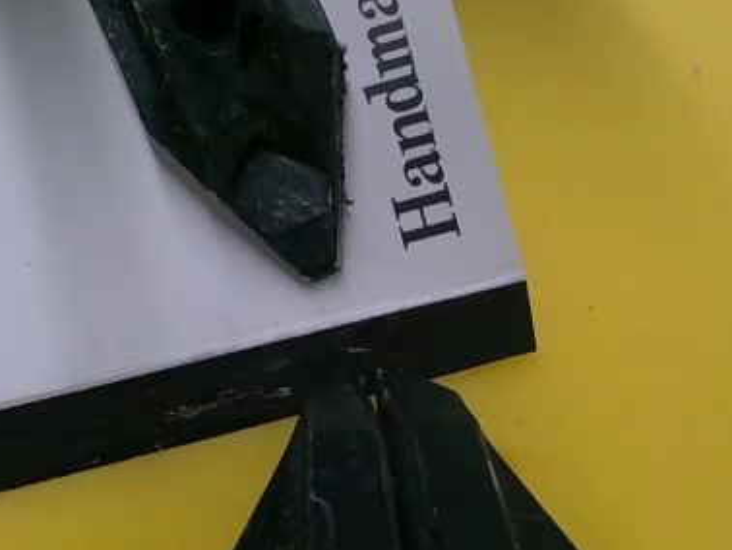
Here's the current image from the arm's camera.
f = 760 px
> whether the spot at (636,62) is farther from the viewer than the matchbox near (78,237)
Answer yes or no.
yes
